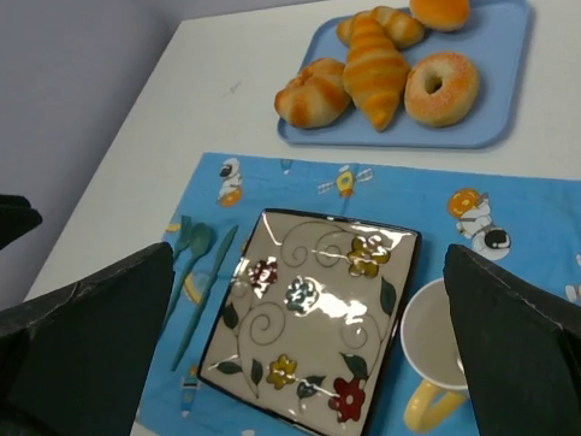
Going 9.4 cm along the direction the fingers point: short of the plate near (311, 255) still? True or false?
True.
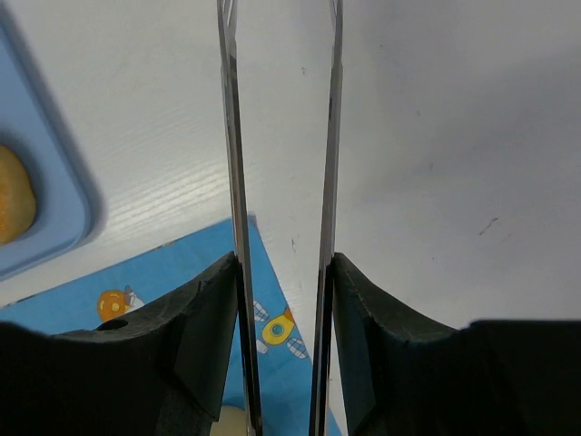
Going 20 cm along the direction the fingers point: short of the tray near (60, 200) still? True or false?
False.
